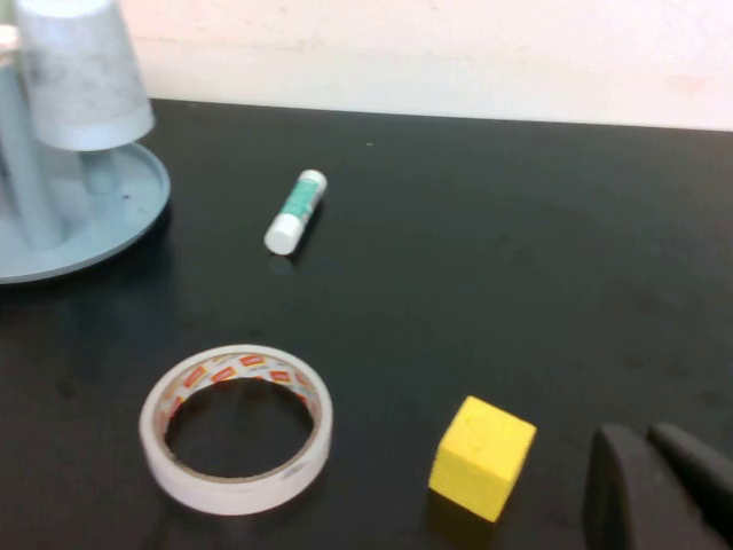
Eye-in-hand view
- I'm curious how wide the tape roll at pixel (207, 493) is. Measure in meters.
- ~0.089 m.
- I'm curious how wide the yellow cube at pixel (485, 444) is. Measure in meters.
- ~0.037 m.
- camera to the yellow cube at pixel (485, 444) distance pls
Measure in meters.
- ~0.318 m.
